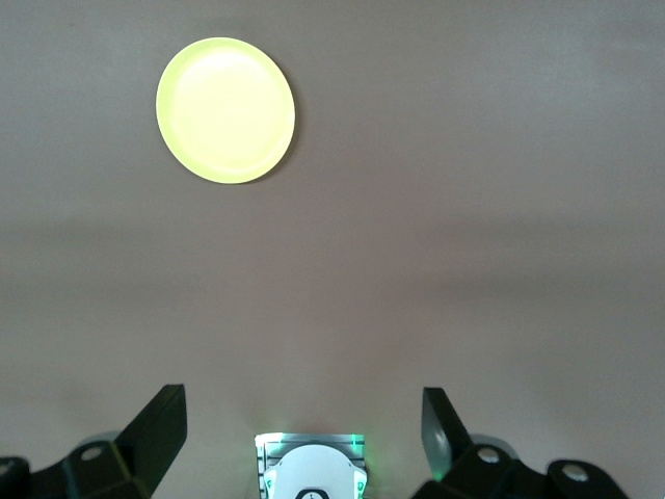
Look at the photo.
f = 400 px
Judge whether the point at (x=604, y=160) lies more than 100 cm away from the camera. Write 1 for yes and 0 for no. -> 0
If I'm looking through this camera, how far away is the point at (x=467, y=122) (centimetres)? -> about 55.1 cm
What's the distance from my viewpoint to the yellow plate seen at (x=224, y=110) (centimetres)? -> about 54.7 cm
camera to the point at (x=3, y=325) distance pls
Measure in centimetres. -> about 65.3 cm
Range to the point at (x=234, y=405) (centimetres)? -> about 69.7 cm
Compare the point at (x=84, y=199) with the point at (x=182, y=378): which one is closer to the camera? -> the point at (x=84, y=199)
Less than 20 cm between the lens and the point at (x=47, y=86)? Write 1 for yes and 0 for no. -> 0
